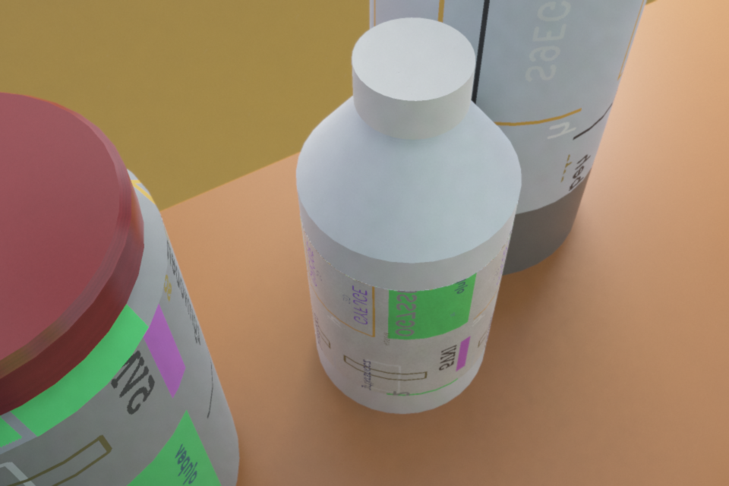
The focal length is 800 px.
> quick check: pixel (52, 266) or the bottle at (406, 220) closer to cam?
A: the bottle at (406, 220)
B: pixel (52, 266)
B
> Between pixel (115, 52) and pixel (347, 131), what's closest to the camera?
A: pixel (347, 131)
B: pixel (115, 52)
A
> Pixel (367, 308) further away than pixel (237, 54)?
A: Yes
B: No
B
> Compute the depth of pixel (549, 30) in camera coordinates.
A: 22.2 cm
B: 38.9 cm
A
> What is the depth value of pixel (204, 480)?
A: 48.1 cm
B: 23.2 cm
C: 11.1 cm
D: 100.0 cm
B
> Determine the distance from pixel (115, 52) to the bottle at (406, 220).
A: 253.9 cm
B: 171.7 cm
B
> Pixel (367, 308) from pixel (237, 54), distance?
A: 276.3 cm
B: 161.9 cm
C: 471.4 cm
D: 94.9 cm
B
